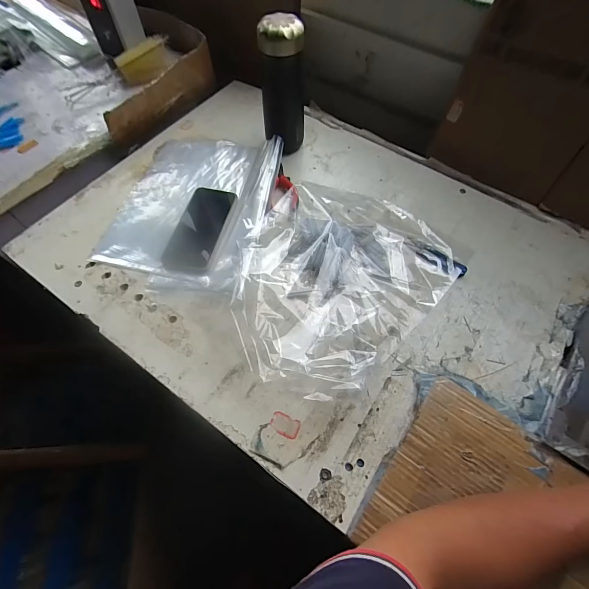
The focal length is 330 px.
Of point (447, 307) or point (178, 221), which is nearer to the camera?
point (447, 307)

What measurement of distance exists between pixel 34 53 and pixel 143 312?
2.563ft

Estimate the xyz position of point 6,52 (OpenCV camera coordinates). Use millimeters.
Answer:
(-671, -564, 776)

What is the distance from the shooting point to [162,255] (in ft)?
1.752

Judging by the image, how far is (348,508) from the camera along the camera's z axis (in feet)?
1.223

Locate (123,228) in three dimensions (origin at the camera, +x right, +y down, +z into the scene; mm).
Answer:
(-291, -112, 567)

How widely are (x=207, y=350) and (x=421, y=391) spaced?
28.9 centimetres

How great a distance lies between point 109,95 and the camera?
2.337 ft

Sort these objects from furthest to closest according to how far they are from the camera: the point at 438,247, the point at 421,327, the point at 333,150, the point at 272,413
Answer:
1. the point at 333,150
2. the point at 438,247
3. the point at 421,327
4. the point at 272,413

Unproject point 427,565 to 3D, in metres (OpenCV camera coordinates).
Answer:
(0.116, 0.237, 0.292)

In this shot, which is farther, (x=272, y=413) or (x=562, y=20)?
(x=562, y=20)

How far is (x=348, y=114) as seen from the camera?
2.630ft

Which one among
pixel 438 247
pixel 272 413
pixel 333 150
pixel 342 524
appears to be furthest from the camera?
pixel 333 150

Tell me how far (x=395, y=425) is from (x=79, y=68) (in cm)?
99.1

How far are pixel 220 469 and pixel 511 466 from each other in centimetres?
55.7

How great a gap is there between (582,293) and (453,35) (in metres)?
0.480

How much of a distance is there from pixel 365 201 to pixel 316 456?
0.414 metres

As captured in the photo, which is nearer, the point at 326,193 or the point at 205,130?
the point at 326,193

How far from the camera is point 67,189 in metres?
0.639

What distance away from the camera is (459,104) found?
595 millimetres

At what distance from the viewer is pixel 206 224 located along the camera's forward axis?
55.3 centimetres

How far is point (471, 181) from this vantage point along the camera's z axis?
609 mm

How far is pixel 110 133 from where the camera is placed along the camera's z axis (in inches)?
25.37
